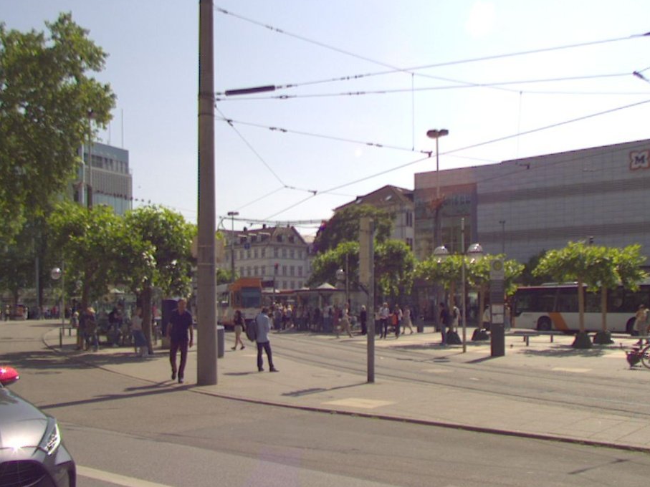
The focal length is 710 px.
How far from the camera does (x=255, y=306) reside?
4946 cm

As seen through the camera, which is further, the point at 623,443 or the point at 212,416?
the point at 212,416

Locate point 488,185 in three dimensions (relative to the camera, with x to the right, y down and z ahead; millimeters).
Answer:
(15650, -5296, 70905)

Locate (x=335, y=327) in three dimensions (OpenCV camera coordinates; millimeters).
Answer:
(593, 5093, 44235)

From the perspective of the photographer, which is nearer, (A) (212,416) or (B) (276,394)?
(A) (212,416)

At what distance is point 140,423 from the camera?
10.9 metres

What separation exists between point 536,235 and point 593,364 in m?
44.9

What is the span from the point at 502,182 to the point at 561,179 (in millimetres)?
5348

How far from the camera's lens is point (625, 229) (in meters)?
64.4

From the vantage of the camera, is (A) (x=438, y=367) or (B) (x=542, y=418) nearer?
(B) (x=542, y=418)

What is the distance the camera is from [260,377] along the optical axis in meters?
19.9

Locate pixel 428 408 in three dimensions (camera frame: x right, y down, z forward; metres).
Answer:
(1.88, 2.94, 13.06)

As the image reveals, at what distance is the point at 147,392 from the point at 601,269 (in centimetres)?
1875

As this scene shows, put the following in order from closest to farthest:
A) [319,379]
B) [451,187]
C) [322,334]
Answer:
[319,379], [322,334], [451,187]

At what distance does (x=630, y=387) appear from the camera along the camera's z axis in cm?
1750

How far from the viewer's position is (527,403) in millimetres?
14466

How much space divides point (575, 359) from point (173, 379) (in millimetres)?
15698

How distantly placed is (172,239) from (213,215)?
8.50 meters

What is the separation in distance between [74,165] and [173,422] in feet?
107

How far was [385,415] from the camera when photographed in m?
11.9

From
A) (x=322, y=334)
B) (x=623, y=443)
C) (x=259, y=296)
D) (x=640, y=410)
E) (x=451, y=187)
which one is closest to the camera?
(x=623, y=443)

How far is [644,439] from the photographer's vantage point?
9823 millimetres

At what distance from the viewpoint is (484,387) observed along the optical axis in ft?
57.0
